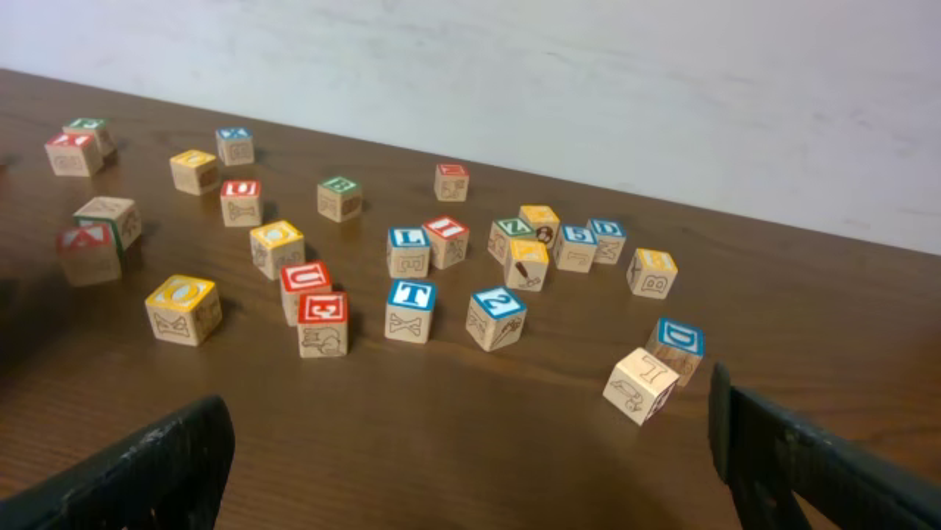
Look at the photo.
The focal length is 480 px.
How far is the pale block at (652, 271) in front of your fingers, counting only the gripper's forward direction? 29 centimeters
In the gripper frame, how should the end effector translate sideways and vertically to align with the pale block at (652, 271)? right by 15 centimeters, then down by 10 centimeters
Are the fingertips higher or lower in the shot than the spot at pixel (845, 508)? higher
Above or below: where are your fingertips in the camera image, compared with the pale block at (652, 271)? below
